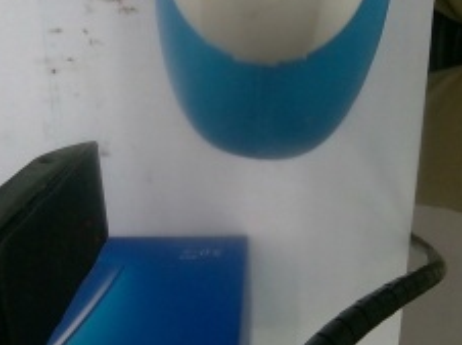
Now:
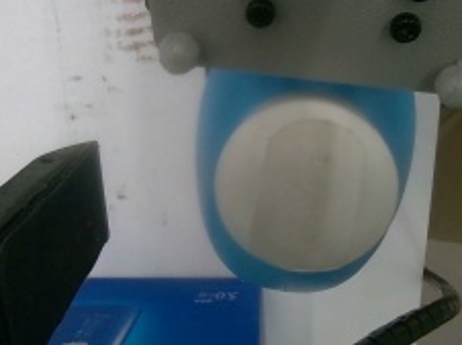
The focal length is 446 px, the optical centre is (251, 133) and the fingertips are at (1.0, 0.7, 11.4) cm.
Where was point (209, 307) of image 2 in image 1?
[193, 265]
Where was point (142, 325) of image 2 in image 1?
[123, 281]
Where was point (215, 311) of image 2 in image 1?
[199, 266]
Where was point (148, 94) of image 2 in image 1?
[130, 47]
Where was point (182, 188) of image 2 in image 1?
[167, 145]
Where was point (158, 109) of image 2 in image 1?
[140, 62]
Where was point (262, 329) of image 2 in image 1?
[247, 283]
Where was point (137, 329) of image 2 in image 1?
[118, 285]
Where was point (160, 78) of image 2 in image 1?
[142, 31]
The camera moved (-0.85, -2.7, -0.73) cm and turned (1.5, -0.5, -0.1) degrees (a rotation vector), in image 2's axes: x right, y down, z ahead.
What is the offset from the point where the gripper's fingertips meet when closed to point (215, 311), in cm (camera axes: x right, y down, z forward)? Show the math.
Match in image 1: (199, 266)
Lens distortion: small
Corrected for the turn = (199, 266) rotated by (-1.5, 0.5, 0.1) degrees = (202, 279)
Parallax in y = 279 - 311 = -32 px
Pixels from centre = 279 - 133 = 146 px
Depth = (focal length · move down - pixels from centre · move ahead) / parallax = (446 · (-2.7) - 146 · (-0.73)) / (-32) = (-1204.2 - (-106.58)) / (-32) = -1097.62 / (-32) = 34.3 cm
Right of the camera = (x - centre x) · depth / focal length = (215 - 251) · 34.3 / 446 = -2.8 cm
Down from the camera = (y - centre y) · depth / focal length = (311 - 133) · 34.3 / 446 = 13.7 cm
From the fingertips = (right, down, depth) - fingertips = (-2.8, 13.7, 34.3) - (1.0, 0.7, 11.4) = (-3.8, 13.0, 22.9) cm
Would closing now pinch that exact spot? no
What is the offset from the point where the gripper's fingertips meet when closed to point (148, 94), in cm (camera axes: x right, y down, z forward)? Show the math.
Match in image 1: (130, 47)
Lens distortion: small
Corrected for the turn = (130, 47) rotated by (-1.5, 0.5, 0.1) degrees = (135, 59)
Parallax in y = 59 - 94 = -35 px
Pixels from centre = 59 - 133 = -74 px
Depth = (focal length · move down - pixels from centre · move ahead) / parallax = (446 · (-2.7) - (-74) · (-0.73)) / (-35) = (-1204.2 - 54.02) / (-35) = -1258.22 / (-35) = 35.9 cm
Right of the camera = (x - centre x) · depth / focal length = (148 - 251) · 35.9 / 446 = -8.3 cm
Down from the camera = (y - centre y) · depth / focal length = (94 - 133) · 35.9 / 446 = -3.1 cm
From the fingertips = (right, down, depth) - fingertips = (-8.3, -3.1, 35.9) - (1.0, 0.7, 11.4) = (-9.3, -3.8, 24.5) cm
Would closing now pinch that exact spot? no
